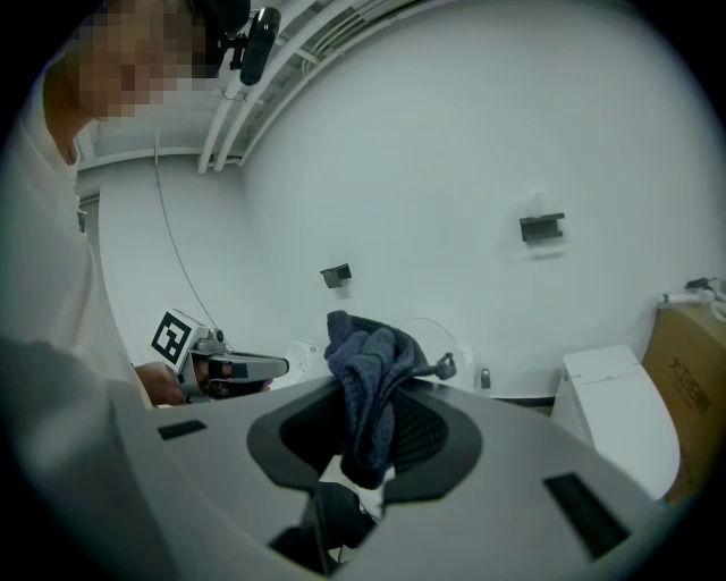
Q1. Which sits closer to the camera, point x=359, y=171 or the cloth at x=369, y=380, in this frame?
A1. The cloth at x=369, y=380.

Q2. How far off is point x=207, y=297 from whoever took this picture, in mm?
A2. 1273 millimetres.

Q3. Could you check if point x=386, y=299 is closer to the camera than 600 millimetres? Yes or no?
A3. No.

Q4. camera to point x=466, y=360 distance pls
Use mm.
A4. 569 millimetres.

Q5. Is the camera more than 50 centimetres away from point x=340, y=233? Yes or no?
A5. Yes.

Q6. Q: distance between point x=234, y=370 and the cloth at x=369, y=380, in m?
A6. 0.197 metres.

